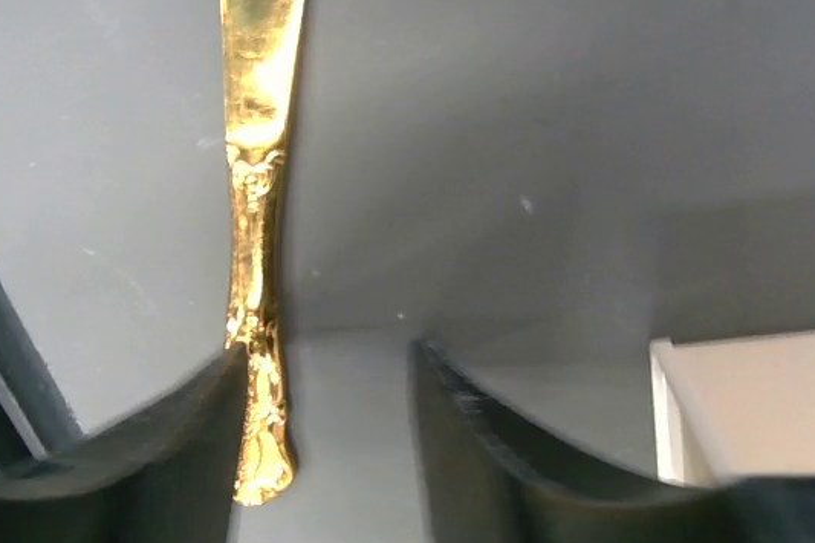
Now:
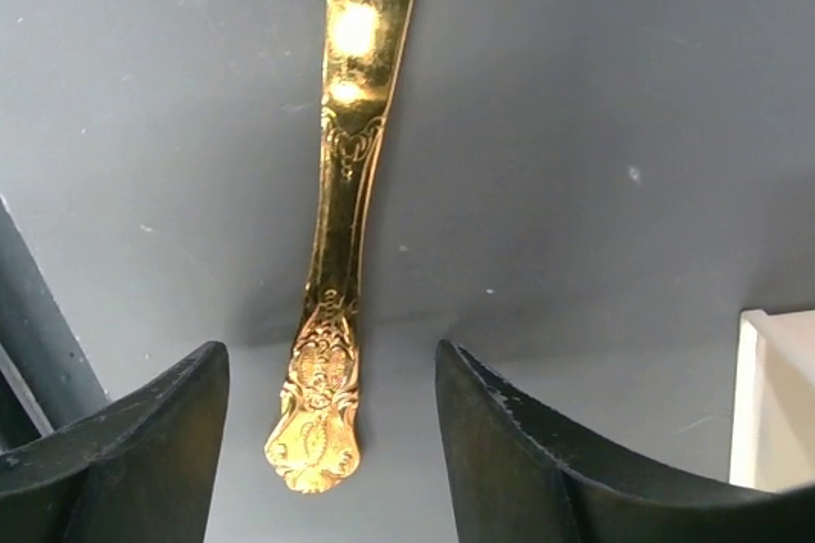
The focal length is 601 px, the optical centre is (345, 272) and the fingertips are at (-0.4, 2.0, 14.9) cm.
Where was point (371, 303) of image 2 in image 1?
[289, 325]
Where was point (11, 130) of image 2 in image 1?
out of view
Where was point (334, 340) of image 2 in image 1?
[257, 359]
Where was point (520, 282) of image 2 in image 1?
[429, 307]
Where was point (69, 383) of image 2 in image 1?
[47, 391]
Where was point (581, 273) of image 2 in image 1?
[488, 299]
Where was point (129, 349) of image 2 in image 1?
[84, 361]
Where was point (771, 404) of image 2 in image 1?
[675, 435]
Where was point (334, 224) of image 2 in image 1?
[246, 250]
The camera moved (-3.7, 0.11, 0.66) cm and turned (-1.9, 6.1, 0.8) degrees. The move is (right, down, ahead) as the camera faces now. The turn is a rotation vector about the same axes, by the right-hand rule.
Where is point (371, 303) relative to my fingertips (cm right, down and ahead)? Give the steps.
Match in image 1: (289, 325)
Lens distortion: small
With the camera's turn undone = (289, 325) rotated by (1.9, -6.1, -0.8) degrees = (224, 307)
Shift in x = 224 - 371 = -147 px
Pixels from centre = 224 - 345 = -121 px
Depth = (focal length · move right - pixels from centre · move ahead) / shift = (601 · (-3.7) - (-121) · 0.66) / (-147) = (-2223.7 - (-79.86)) / (-147) = -2143.84 / (-147) = 14.6 cm
Right of the camera = (x - centre x) · depth / focal length = (371 - 345) · 14.6 / 601 = 0.6 cm
Down from the camera = (y - centre y) · depth / focal length = (303 - 272) · 14.6 / 601 = 0.8 cm
From the fingertips = (right, down, depth) - fingertips = (0.6, 0.8, 14.6) - (-0.4, 2.0, 14.9) = (1.0, -1.2, -0.3) cm
Would closing now pinch that exact spot? maybe
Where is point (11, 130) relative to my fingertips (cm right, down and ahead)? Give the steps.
Match in image 1: out of view, so can't triangulate
Estimated depth ≈ 13.6 cm
Right of the camera = (x - centre x) · depth / focal length = (11 - 345) · 13.6 / 601 = -7.6 cm
Down from the camera = (y - centre y) · depth / focal length = (130 - 272) · 13.6 / 601 = -3.2 cm
From the fingertips = (right, down, depth) - fingertips = (-7.6, -3.2, 13.6) - (-0.4, 2.0, 14.9) = (-7.2, -5.2, -1.3) cm
Would closing now pinch that exact spot? no
